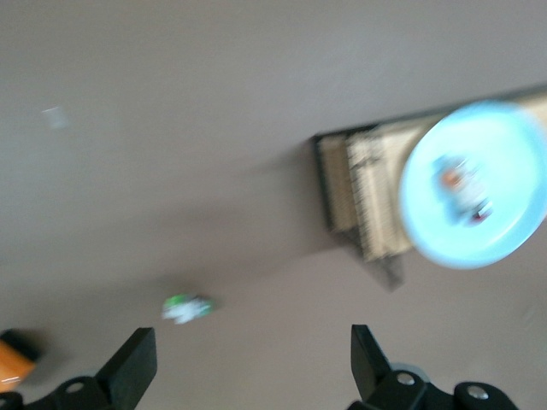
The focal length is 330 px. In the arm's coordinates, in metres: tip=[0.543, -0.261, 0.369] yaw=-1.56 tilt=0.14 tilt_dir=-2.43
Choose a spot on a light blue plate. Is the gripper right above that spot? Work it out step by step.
Light blue plate: pixel (492, 132)
Where the gripper would land: (247, 202)
Gap right in the picture: about 0.281 m
Gap up in the picture: about 0.099 m
Picture right, in the arm's axes = (cos(yaw), sin(yaw)) = (cos(-1.56), sin(-1.56)) = (0.011, -1.000)
Picture up, in the arm's axes = (-sin(yaw), cos(yaw)) = (1.000, 0.011)
Move = gap right * picture right + gap up * picture up = 0.281 * (0.011, -1.000) + 0.099 * (1.000, 0.011) = (0.102, -0.280) m
Target = tip + move = (0.543, -0.261) + (0.102, -0.280) = (0.645, -0.541) m
Distance to move = sqrt(0.102^2 + (-0.280)^2) = 0.298 m
Lined up (within 0.02 m)? 0.298 >= 0.02, so no
